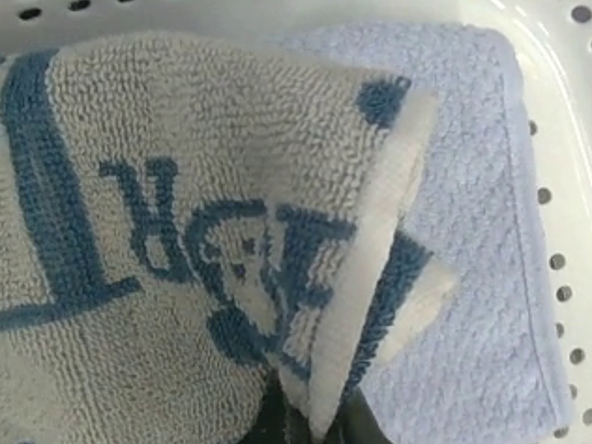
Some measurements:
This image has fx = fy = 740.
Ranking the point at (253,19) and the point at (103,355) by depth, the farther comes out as the point at (253,19).
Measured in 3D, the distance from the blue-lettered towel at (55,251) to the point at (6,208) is 1.3 cm.
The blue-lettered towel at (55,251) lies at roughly 15.3 cm from the camera.
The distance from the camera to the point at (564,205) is 22.4 cm.
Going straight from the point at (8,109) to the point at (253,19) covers 6.7 cm.
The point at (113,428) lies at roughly 15.4 cm from the camera.
